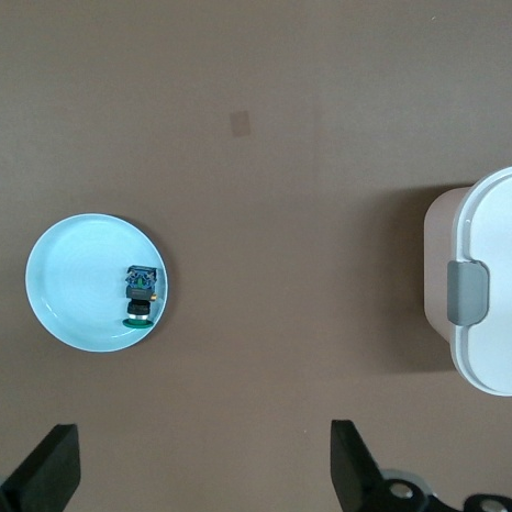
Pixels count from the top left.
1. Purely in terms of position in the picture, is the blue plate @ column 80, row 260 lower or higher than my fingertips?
Higher.
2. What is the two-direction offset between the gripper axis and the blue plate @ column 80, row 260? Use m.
Left 0.193 metres, up 0.037 metres.
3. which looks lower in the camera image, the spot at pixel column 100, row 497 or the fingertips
The spot at pixel column 100, row 497.
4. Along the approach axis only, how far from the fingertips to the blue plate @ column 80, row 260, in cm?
About 40.2 centimetres.
